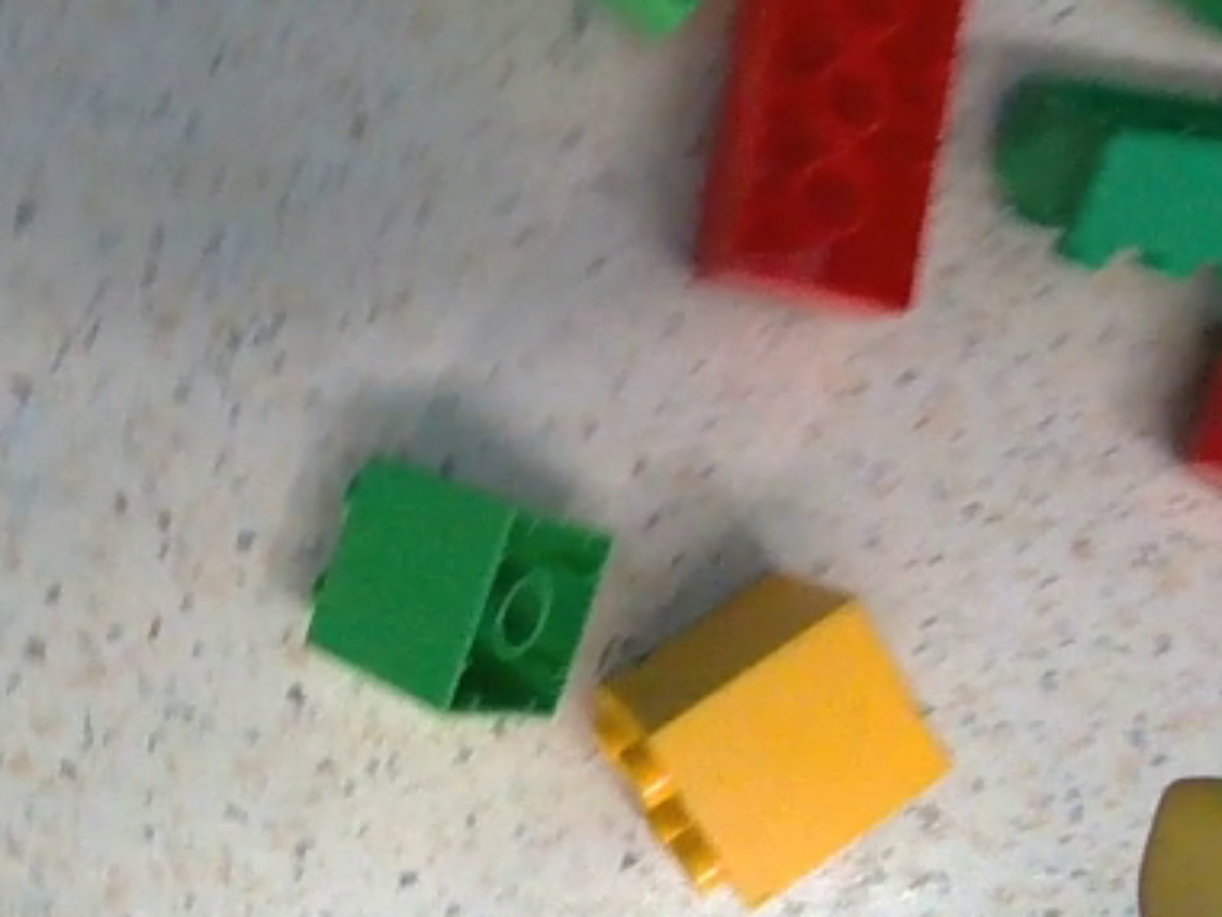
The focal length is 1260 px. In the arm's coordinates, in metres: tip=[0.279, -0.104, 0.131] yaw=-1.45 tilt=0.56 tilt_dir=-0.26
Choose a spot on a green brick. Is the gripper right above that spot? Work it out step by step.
Green brick: at (455, 587)
Where the gripper would land: (402, 652)
Gap right in the image ≈ 0.007 m
Gap up in the image ≈ 0.009 m
Image right, in the arm's axes = (cos(yaw), sin(yaw)) = (cos(-1.45), sin(-1.45)) = (0.121, -0.993)
Image up, in the arm's axes = (-sin(yaw), cos(yaw)) = (0.993, 0.121)
Move = gap right × image right + gap up × image up = 0.007 × (0.121, -0.993) + 0.009 × (0.993, 0.121) = (0.010, -0.006) m
Goal = tip + move = (0.279, -0.104) + (0.010, -0.006) = (0.289, -0.110) m
Length of the move = √(0.010² + (-0.006)²) = 0.012 m
Lined up (within 0.02 m)? 0.012 < 0.02, so yes
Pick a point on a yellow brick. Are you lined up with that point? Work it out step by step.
Yellow brick: at (770, 735)
Where the gripper would land: (402, 652)
Gap right in the image ≈ 0.055 m
Gap up in the image ≈ -0.014 m
Image right, in the arm's axes = (cos(yaw), sin(yaw)) = (cos(-1.45), sin(-1.45)) = (0.121, -0.993)
Image up, in the arm's axes = (-sin(yaw), cos(yaw)) = (0.993, 0.121)
Move = gap right × image right + gap up × image up = 0.055 × (0.121, -0.993) + (-0.014) × (0.993, 0.121) = (-0.007, -0.056) m
Goal = tip + move = (0.279, -0.104) + (-0.007, -0.056) = (0.272, -0.160) m
Length of the move = √((-0.007)² + (-0.056)²) = 0.056 m
Lined up (within 0.02 m)? 0.056 ≥ 0.02, so no
